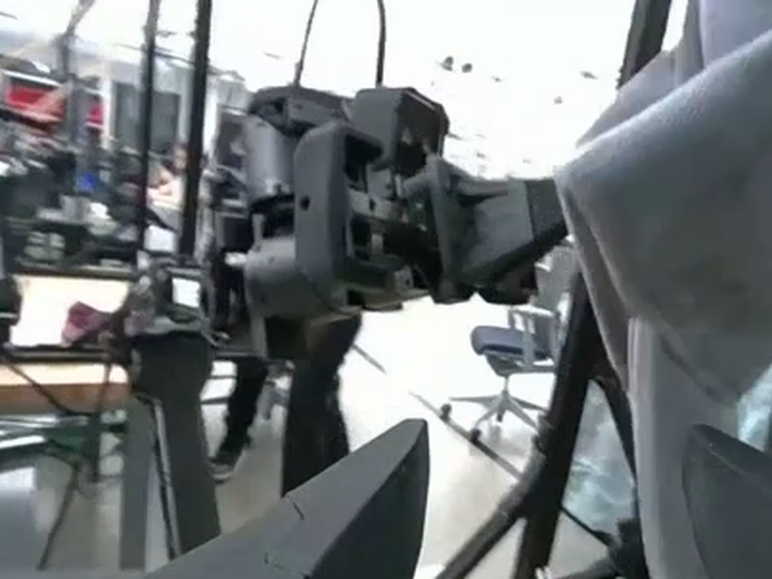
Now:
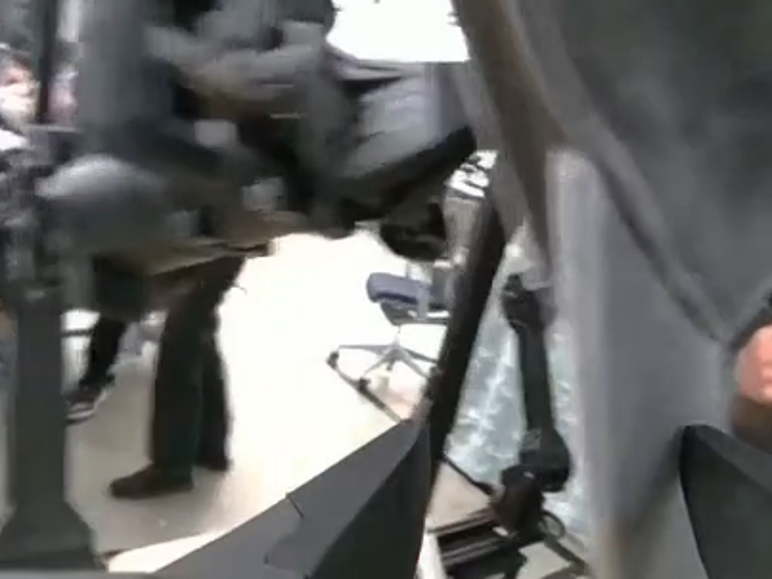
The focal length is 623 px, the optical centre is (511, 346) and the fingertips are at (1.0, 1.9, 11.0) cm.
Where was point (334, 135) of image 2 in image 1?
[455, 233]
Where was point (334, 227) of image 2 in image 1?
[454, 297]
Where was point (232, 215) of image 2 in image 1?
[376, 295]
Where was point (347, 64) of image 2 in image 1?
[464, 182]
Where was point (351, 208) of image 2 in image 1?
[469, 287]
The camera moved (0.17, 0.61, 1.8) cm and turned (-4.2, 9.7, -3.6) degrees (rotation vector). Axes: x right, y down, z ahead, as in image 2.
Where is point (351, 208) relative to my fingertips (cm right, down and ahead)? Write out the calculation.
In image 1: (469, 287)
Lens distortion: small
With the camera's turn undone = (469, 287) rotated by (4.2, -9.7, 3.6) degrees = (365, 232)
Shift in y = 232 - 208 = 24 px
Pixels from centre = 232 - 346 = -114 px
Depth = (focal length * move down - pixels from centre * move ahead) / shift = (623 * 0.61 - (-114) * 1.8) / 24 = (380.03 - (-205.2)) / 24 = 585.23 / 24 = 24.4 cm
Right of the camera = (x - centre x) * depth / focal length = (351 - 511) * 24.4 / 623 = -6.3 cm
Down from the camera = (y - centre y) * depth / focal length = (208 - 346) * 24.4 / 623 = -5.4 cm
Offset = (right, down, depth) - fingertips = (-6.3, -5.4, 24.4) - (1.0, 1.9, 11.0) = (-7.3, -7.3, 13.4) cm
Between the fingers? no
